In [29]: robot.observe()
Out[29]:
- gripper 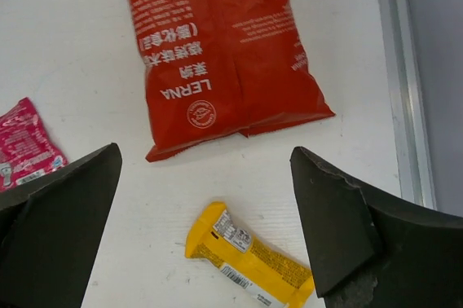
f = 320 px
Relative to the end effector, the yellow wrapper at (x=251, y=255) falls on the right.
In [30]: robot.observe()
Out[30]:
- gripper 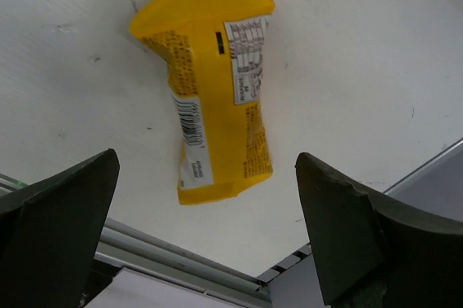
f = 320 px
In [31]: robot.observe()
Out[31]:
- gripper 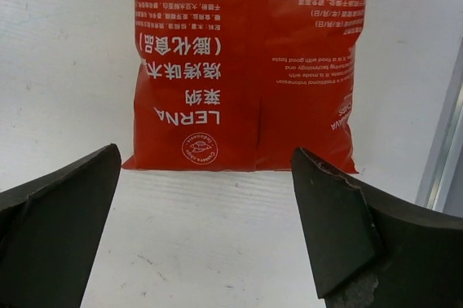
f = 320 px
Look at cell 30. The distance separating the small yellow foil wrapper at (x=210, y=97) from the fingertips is 0.03 m.
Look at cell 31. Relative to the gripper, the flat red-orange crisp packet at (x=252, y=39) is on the right.
